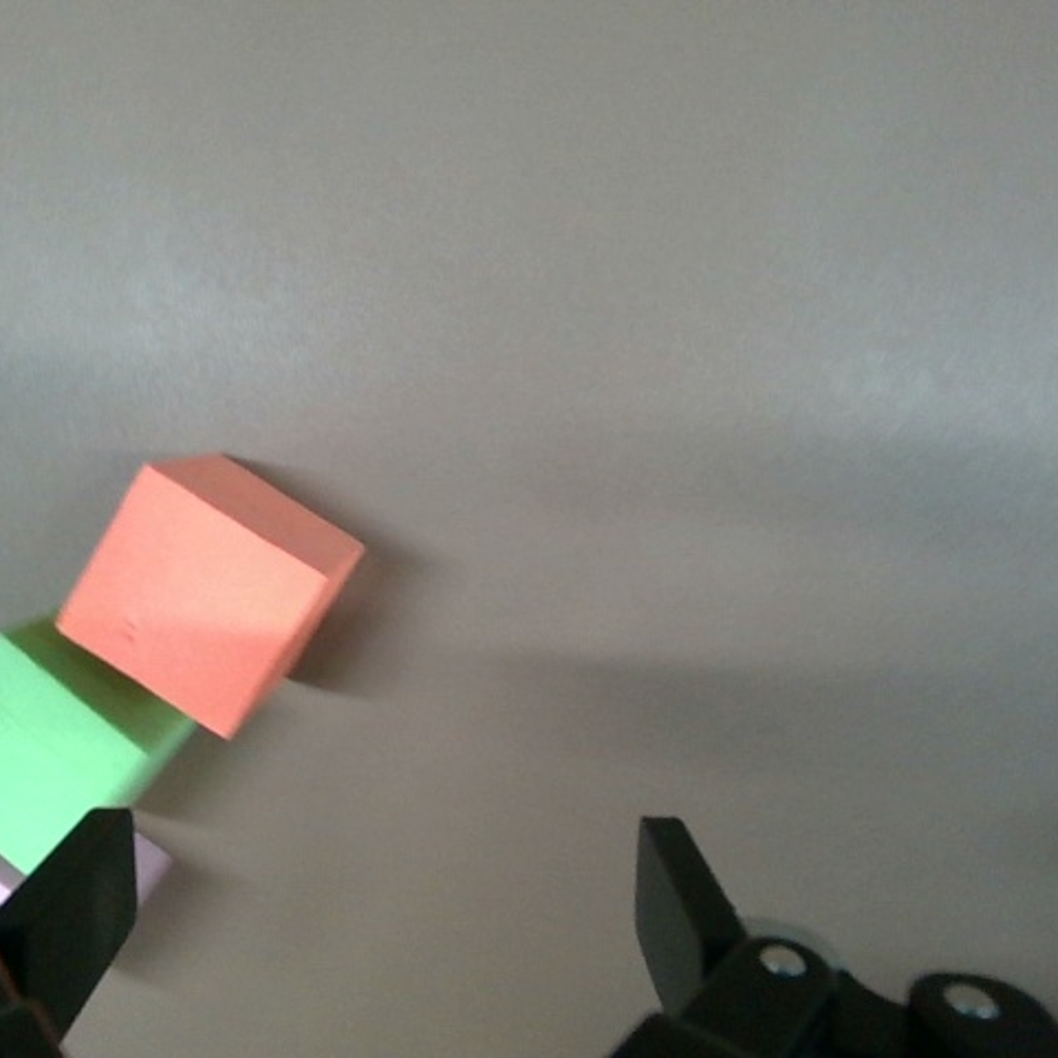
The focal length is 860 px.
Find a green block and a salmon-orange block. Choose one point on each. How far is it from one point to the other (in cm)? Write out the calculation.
Green block: pixel (40, 737), depth ≈ 26.2 cm
Salmon-orange block: pixel (210, 578), depth ≈ 24.9 cm
Gap across the image ≈ 7.5 cm
Depth gap = 26.2 − 24.9 = 1.3 cm
Straight-line distance = √(gap across the image² + depth gap²) = √(7.5² + 1.3²) = 7.6 cm
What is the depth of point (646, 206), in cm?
27.6
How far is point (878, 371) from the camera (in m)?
0.278
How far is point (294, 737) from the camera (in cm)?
31.7
